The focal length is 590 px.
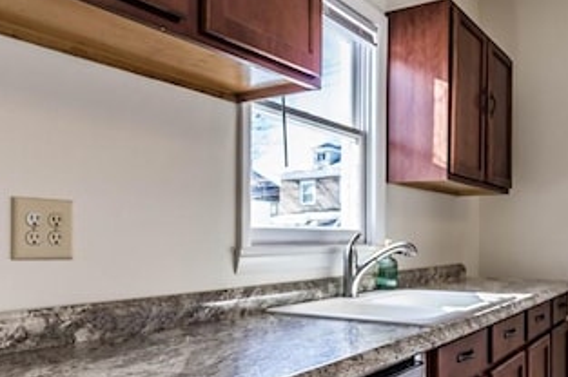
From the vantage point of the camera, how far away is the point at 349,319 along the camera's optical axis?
1502mm

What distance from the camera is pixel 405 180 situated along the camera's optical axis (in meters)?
2.39

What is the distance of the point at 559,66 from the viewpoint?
307 centimetres

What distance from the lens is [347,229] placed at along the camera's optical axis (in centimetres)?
222

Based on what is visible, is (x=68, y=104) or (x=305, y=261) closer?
(x=68, y=104)

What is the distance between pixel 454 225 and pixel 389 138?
83cm

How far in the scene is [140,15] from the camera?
1.10 metres

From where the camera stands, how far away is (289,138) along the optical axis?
80.5 inches

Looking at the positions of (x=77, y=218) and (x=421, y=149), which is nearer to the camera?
(x=77, y=218)

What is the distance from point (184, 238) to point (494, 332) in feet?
3.17

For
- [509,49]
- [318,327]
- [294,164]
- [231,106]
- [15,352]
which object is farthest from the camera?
[509,49]

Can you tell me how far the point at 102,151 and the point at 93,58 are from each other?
20 cm

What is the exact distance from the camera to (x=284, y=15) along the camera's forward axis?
1.41 metres

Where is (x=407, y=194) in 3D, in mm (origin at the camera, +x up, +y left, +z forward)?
(-31, -556, 2579)

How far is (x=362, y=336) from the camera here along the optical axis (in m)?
1.26

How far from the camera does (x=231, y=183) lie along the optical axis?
1.67 meters

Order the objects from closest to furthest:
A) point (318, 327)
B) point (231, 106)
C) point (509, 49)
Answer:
point (318, 327) < point (231, 106) < point (509, 49)

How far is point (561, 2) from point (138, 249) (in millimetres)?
2745

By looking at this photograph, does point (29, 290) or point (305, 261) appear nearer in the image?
point (29, 290)

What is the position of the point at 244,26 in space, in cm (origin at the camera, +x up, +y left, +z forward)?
(34, 8, 129)

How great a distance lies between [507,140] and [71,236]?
2381 mm

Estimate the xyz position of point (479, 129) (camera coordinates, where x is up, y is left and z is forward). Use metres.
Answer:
(0.26, -0.89, 2.61)

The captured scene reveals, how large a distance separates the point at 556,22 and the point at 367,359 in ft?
8.87
